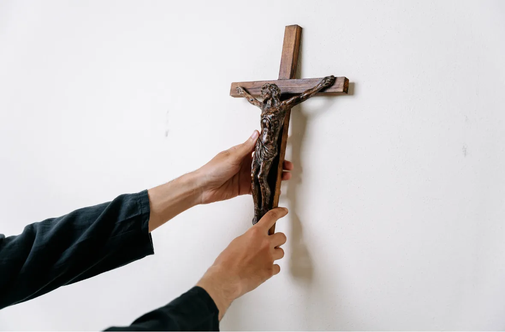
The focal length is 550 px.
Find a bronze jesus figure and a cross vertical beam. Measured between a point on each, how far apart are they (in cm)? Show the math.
Bronze jesus figure: at (271, 137), depth ≈ 87.2 cm
Cross vertical beam: at (285, 75), depth ≈ 91.9 cm
Offset in the image plane ≈ 11.0 cm
Depth offset = 91.9 − 87.2 = 4.7 cm
Total distance = √(offset in the image plane² + depth offset²) = √(11.0² + 4.7²) = 12.0 cm
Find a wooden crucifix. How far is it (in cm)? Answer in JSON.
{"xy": [280, 118], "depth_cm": 87.9}
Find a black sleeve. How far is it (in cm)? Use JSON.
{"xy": [179, 315], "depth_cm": 72.7}
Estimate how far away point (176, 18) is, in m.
1.088
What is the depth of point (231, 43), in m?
1.014
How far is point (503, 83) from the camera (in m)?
0.777
